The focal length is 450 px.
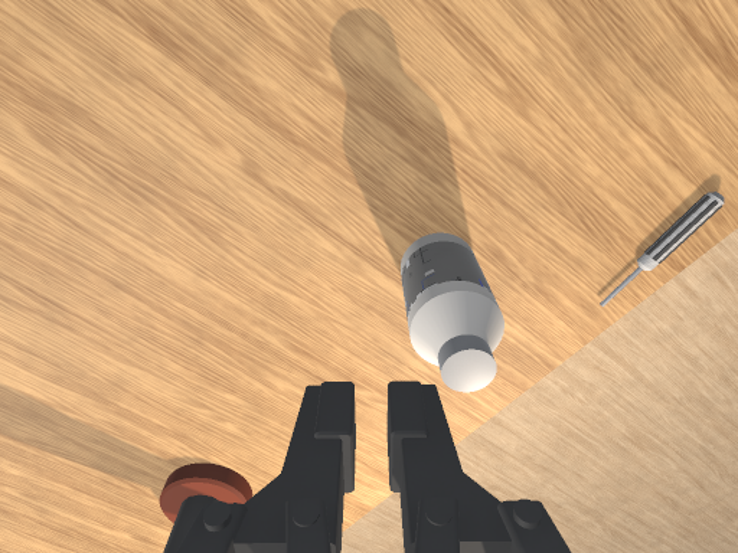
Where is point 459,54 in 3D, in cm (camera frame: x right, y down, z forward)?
(5.5, -13.6, 27.8)

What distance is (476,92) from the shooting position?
0.948 feet

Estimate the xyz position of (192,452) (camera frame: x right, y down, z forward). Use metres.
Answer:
(-0.174, 0.174, 0.449)

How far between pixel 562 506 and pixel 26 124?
1.851 m

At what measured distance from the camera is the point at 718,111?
0.296 m

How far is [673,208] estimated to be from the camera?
12.91 inches

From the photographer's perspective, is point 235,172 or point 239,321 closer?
point 235,172

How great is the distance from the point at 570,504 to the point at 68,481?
165.1 centimetres

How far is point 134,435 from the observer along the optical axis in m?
0.437

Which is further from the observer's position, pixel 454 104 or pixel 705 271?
pixel 705 271

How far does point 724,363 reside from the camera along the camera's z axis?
1305 millimetres

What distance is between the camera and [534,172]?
1.031 ft

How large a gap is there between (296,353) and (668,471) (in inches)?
65.91

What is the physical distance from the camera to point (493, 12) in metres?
0.267

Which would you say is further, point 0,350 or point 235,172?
point 0,350

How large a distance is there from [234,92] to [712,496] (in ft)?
6.708

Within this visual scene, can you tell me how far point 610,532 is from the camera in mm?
1697

